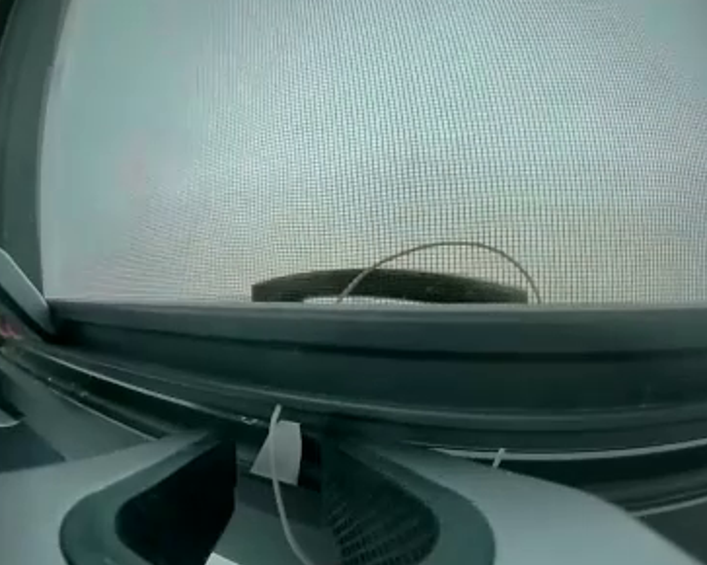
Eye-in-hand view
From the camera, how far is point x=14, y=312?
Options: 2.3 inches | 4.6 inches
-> 4.6 inches
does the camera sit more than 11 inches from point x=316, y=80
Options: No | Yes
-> No
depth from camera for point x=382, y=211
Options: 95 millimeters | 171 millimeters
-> 171 millimeters
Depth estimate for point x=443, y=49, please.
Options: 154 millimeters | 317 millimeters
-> 154 millimeters
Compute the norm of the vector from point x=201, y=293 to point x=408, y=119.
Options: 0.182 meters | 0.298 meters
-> 0.182 meters
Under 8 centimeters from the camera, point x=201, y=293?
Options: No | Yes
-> No
